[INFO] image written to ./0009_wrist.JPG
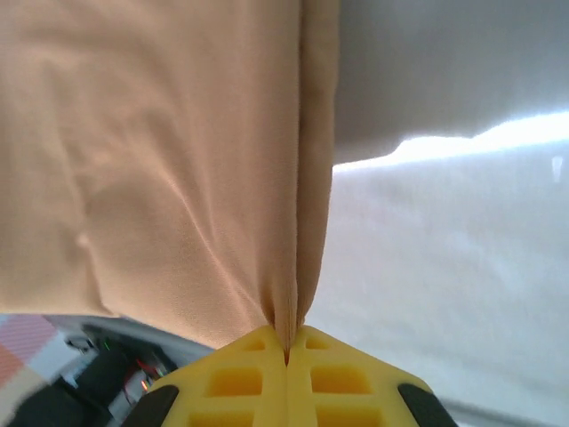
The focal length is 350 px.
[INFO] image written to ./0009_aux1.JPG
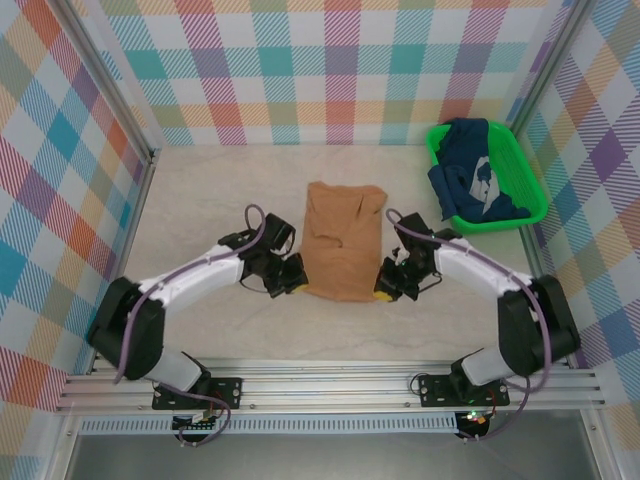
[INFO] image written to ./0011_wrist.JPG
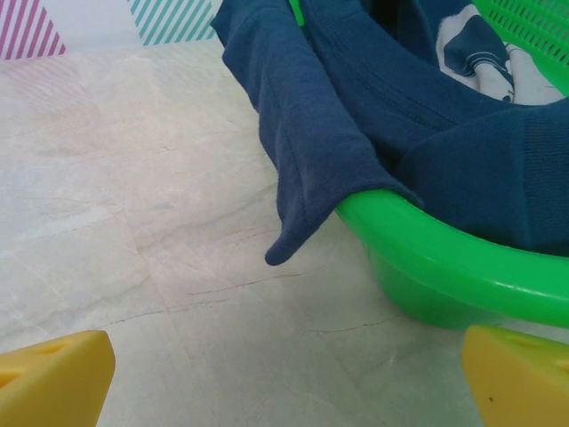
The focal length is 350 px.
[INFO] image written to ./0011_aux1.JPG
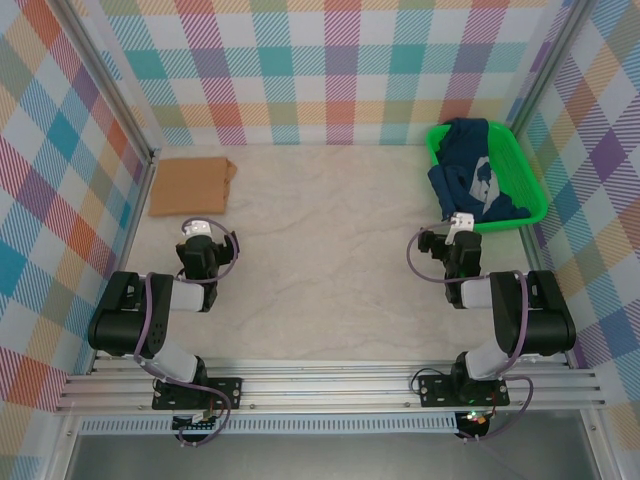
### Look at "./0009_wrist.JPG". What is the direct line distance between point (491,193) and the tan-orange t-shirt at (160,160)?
Around 0.126 metres, point to point.

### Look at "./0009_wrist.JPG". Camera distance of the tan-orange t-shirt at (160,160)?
Somewhere near 0.151 metres.

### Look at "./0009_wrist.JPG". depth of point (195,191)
Its depth is about 0.145 metres.

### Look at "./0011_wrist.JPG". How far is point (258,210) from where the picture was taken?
Somewhere near 0.219 metres.

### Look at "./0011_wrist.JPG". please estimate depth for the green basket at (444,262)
The camera is 0.077 metres from the green basket at (444,262).

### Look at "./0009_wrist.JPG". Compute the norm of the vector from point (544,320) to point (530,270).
0.026 metres or so.

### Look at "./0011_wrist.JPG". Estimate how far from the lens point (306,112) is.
About 0.111 metres from the camera.

